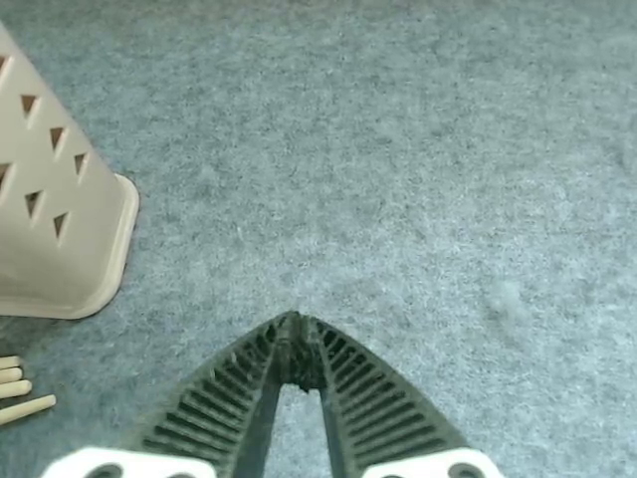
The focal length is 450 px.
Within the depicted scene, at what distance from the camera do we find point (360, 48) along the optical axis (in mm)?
261

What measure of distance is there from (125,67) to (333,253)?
0.17m

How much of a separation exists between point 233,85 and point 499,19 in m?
0.16

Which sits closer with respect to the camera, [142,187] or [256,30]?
[142,187]

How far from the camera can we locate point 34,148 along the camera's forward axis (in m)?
0.15

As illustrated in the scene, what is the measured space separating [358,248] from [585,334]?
0.335 ft

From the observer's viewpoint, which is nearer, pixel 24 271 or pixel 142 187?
pixel 24 271

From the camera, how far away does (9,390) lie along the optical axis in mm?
177

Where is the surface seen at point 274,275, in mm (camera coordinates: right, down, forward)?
(-25, 16, 202)

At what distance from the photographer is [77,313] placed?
0.628 ft

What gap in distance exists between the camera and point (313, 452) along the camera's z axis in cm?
17.1

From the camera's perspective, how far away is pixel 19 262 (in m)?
0.15

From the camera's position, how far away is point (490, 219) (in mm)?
213

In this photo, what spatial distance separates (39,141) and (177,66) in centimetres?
12.7

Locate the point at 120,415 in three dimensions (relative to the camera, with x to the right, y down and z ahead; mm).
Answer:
(-82, 69, 178)

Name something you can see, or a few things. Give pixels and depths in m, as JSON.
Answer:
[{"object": "loose chopsticks", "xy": [16, 383], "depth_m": 0.178}]

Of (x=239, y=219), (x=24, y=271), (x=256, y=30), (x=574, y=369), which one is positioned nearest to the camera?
(x=24, y=271)

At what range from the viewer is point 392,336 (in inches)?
7.47
